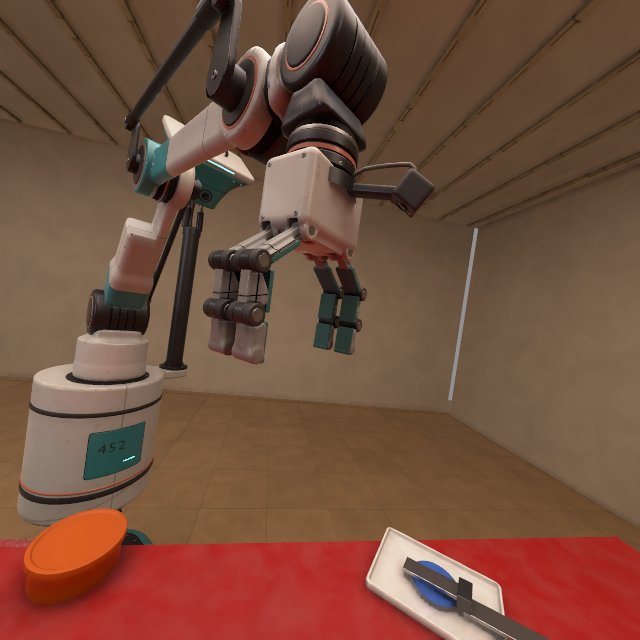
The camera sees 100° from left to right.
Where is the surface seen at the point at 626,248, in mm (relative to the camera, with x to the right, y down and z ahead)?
(2425, -566, 2098)

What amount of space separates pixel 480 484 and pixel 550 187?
279.2 centimetres

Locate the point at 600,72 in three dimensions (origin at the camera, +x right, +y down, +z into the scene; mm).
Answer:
(1542, -1360, 1457)

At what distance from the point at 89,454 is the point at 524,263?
3774mm

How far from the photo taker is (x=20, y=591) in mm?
327

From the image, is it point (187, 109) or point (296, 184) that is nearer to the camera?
point (296, 184)

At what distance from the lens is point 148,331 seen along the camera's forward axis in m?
3.11

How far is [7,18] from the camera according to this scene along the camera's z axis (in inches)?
64.52

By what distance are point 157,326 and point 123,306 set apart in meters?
2.81

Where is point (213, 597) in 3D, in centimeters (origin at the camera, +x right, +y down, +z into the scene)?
(-14.1, 36.8, 35.1)

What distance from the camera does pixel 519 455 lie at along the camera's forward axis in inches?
106.54

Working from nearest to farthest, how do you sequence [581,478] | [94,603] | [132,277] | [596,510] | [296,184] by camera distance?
[296,184] < [94,603] < [132,277] < [596,510] < [581,478]

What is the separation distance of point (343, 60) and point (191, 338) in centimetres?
340.7

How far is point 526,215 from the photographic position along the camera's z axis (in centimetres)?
300.5

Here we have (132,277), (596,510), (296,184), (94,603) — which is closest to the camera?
(296,184)

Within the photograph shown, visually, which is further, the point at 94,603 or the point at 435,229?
the point at 435,229

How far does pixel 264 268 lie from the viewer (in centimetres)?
16.5

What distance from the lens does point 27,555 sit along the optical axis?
32.8cm

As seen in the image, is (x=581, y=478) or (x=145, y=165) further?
(x=581, y=478)

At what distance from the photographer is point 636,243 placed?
6.703 feet

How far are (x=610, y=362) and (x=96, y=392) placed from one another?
3.20 meters

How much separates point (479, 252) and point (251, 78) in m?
4.12

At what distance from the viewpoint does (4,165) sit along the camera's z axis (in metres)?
2.79
